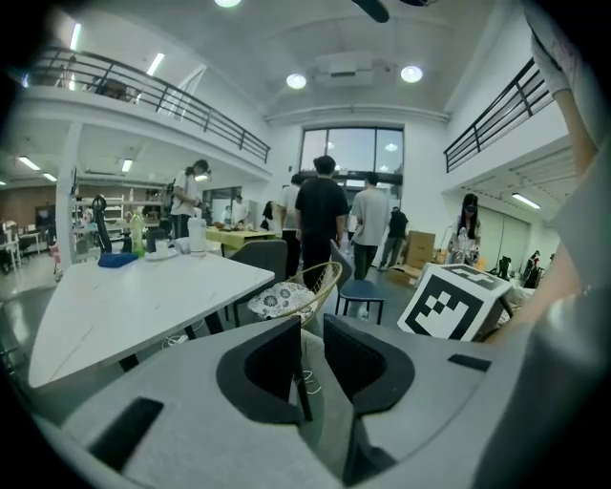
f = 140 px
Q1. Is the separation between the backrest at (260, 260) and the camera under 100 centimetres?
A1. Yep.

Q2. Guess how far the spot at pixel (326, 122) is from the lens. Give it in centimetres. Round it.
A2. 394 centimetres.

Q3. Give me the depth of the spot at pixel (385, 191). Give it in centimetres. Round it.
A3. 405 centimetres.

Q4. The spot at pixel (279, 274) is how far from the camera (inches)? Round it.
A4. 38 inches.

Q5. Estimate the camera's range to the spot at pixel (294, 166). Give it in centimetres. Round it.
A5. 449 centimetres.

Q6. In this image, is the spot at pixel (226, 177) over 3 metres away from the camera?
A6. Yep.

